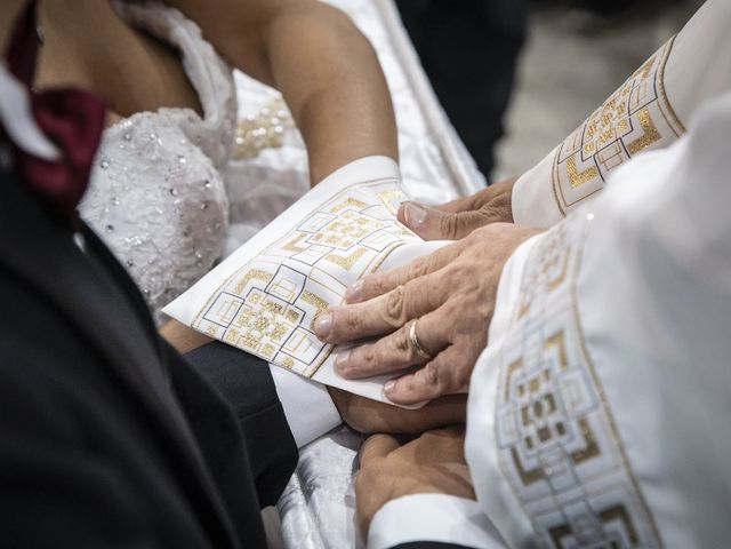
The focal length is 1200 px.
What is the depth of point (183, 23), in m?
1.41
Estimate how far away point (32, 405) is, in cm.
68.7
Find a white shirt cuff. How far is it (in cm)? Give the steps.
Position in the image: (304, 405)
Edge pixels: (272, 364), (323, 434)
Size in the image = sqrt((323 - 272)^2 + (434 - 364)^2) = 87 px
Actual size: about 7.7 cm
Depth = focal length * actual size / size in the image = 1200 * 7.7 / 87 = 106.2 cm
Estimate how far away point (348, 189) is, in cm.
120.8
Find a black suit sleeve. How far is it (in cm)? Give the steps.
Position in the image: (251, 413)
Edge pixels: (218, 342), (286, 484)
Size in the image = sqrt((286 - 218)^2 + (484 - 342)^2) = 157 px
Actual size: about 13.8 cm
Depth = focal length * actual size / size in the image = 1200 * 13.8 / 157 = 105.5 cm
